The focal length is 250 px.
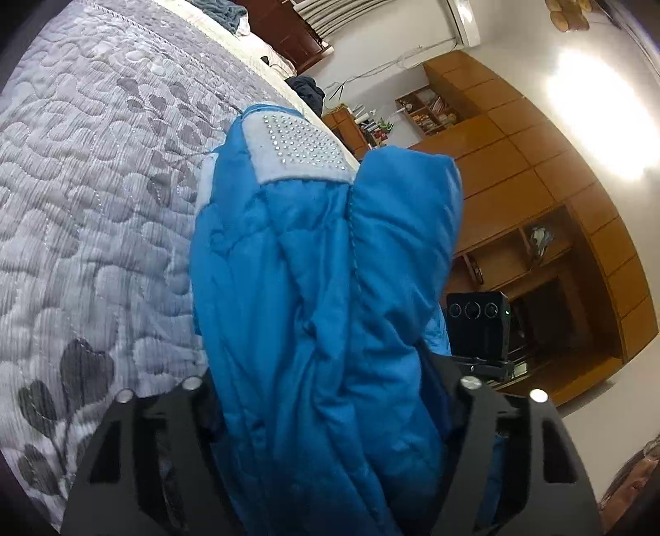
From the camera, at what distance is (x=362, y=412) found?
0.076 m

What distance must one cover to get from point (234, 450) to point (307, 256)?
0.081 meters

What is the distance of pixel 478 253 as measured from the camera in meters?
1.796

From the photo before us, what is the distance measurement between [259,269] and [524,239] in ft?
6.983

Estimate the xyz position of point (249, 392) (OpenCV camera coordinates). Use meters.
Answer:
(-0.028, 0.041, 0.077)

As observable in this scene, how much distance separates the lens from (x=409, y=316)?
80 mm

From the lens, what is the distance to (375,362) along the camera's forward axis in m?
0.078

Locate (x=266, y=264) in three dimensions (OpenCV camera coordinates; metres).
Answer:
(-0.022, -0.003, 0.083)

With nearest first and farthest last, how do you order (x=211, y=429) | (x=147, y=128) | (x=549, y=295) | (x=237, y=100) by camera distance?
(x=211, y=429)
(x=147, y=128)
(x=237, y=100)
(x=549, y=295)

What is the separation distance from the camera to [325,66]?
7.125 feet

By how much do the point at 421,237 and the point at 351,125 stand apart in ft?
9.657

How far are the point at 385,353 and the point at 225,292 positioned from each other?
0.059 meters

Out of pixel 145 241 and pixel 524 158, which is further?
pixel 524 158

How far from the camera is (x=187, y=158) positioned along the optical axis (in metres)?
0.145

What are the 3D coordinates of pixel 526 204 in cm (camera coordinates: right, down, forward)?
(148.3, -51.5, 145.7)

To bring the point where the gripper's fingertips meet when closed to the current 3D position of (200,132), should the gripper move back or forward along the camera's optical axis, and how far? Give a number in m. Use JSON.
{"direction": "forward", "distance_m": 0.036}

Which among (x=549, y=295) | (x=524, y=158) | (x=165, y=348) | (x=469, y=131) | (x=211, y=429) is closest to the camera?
(x=211, y=429)

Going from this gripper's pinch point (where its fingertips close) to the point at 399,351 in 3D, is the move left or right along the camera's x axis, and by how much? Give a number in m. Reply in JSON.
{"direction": "right", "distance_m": 0.023}

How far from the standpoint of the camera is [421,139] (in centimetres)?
266.6

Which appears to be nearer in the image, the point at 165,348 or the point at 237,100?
the point at 165,348

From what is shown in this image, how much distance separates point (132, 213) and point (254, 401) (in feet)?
0.351

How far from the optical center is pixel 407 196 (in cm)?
8.3

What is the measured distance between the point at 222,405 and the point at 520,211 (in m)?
2.091

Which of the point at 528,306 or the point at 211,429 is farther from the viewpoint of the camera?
the point at 528,306

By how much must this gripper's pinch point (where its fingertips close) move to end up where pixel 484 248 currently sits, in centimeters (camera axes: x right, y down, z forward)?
(122.5, -23.1, 164.5)

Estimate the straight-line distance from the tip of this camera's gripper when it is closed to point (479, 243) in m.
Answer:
1.872

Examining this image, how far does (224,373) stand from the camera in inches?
3.08
